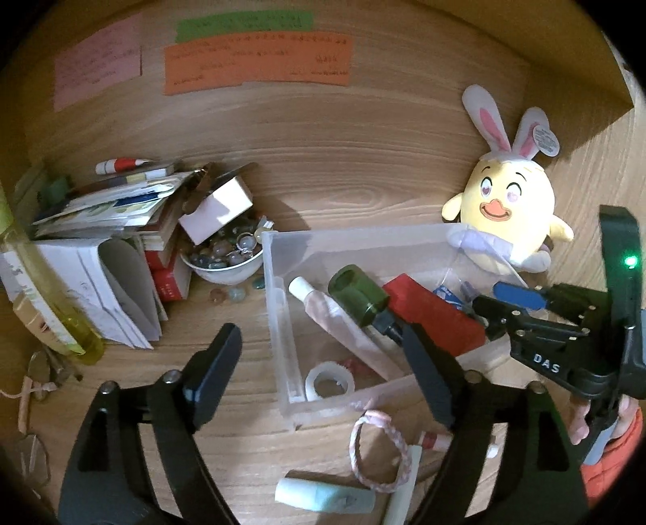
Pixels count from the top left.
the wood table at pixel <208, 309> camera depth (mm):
250
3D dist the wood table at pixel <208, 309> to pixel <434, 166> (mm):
358
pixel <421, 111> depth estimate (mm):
266
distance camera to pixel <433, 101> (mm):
257
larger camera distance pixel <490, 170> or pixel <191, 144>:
pixel <490, 170>
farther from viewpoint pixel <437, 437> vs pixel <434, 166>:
pixel <434, 166>
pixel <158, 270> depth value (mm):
209
